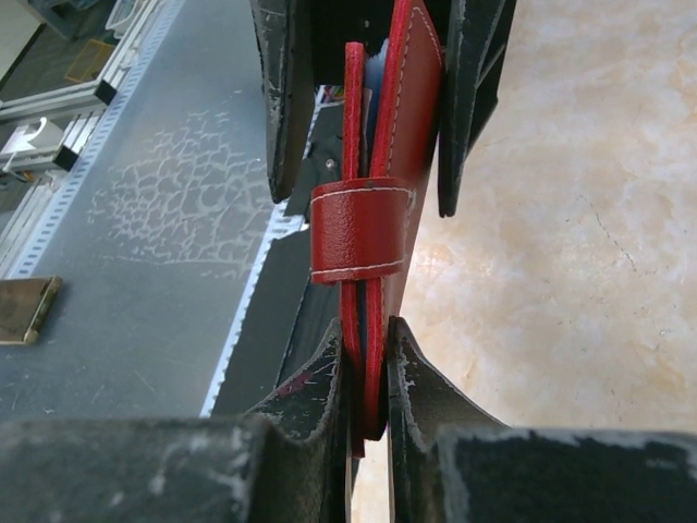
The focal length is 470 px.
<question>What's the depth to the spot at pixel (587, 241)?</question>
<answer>Depth: 30.5 cm.</answer>
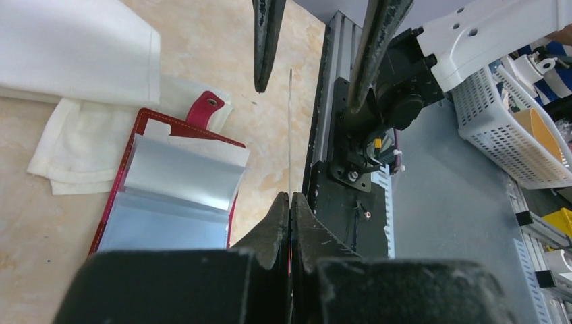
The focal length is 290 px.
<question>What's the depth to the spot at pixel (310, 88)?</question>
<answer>Depth: 43.9 cm.</answer>
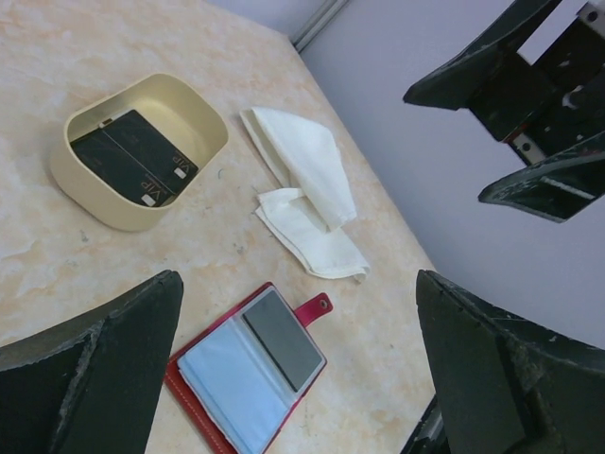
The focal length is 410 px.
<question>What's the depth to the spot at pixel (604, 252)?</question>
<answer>Depth: 68.8 cm.</answer>
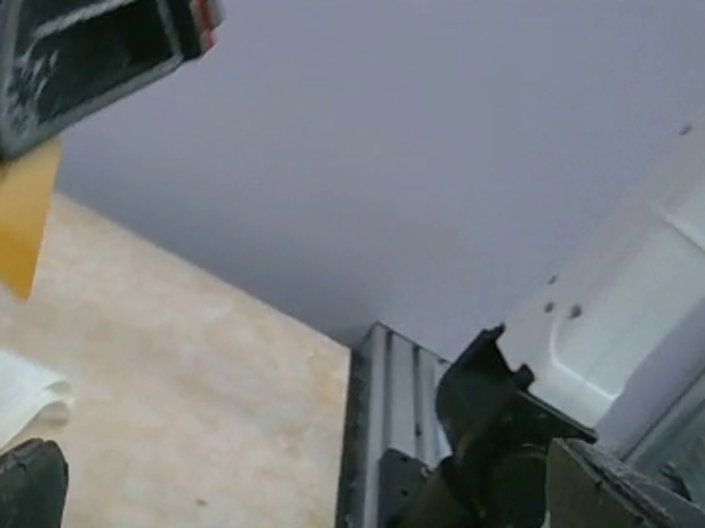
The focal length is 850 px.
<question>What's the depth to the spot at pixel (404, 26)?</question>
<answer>Depth: 72.6 cm.</answer>
